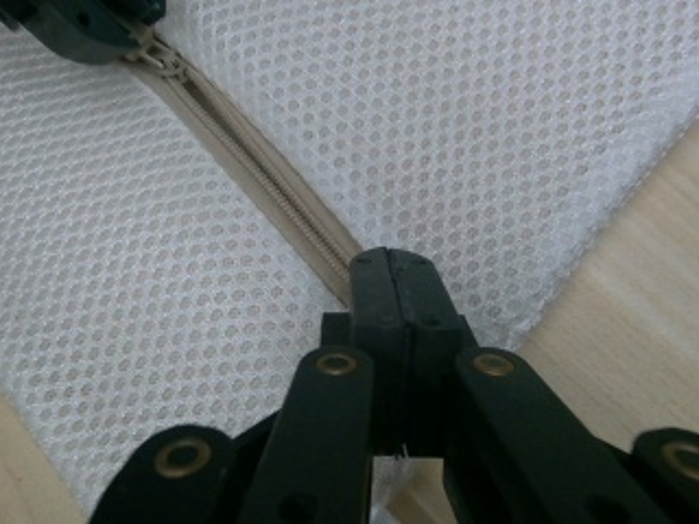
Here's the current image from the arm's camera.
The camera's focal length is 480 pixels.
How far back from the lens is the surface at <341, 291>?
99 mm

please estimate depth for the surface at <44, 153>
130 mm

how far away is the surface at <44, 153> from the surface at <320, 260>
85 mm

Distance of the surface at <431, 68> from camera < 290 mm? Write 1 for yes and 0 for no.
1

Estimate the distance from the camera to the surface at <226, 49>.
128 mm

